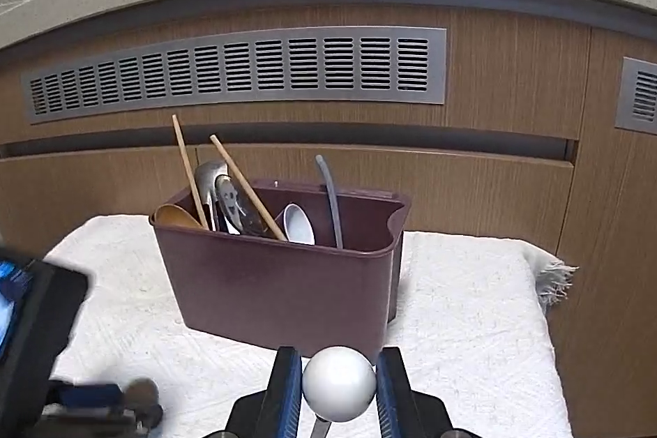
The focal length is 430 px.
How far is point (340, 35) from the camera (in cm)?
39.5
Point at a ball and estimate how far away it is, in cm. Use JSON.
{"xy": [338, 377], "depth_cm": 10.8}
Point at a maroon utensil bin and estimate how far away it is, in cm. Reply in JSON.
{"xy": [264, 292], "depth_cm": 29.9}
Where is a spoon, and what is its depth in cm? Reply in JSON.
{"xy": [296, 223], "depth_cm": 33.2}
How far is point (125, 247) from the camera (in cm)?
47.2
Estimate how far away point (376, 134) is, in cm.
45.1
